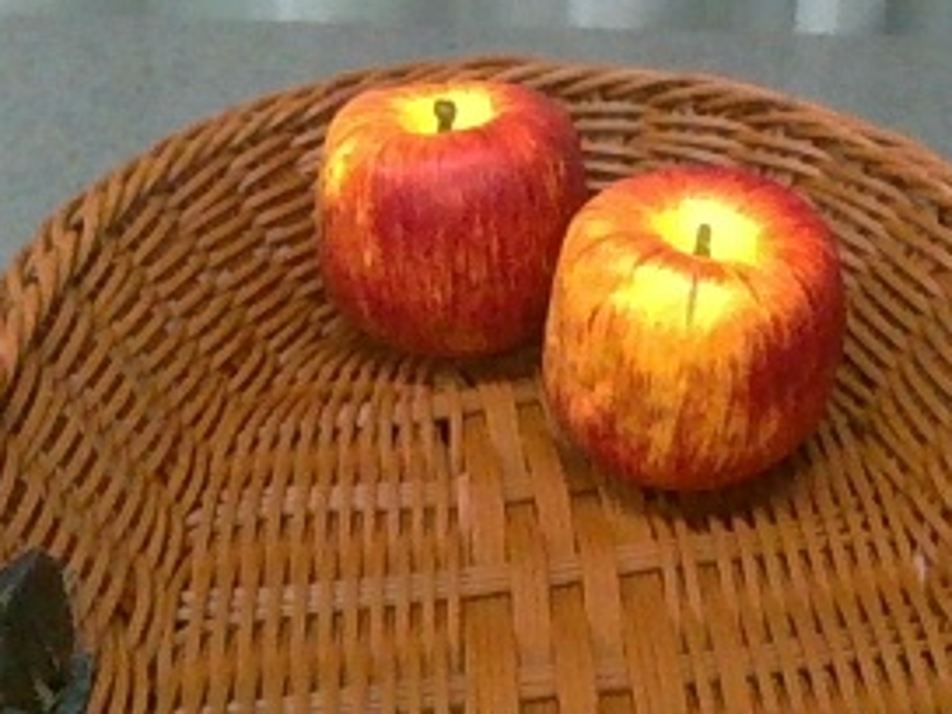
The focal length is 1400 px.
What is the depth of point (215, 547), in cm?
30.9
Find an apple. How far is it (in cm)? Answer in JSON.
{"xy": [694, 337], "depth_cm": 28.5}
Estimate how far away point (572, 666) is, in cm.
27.7
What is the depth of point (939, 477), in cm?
31.2
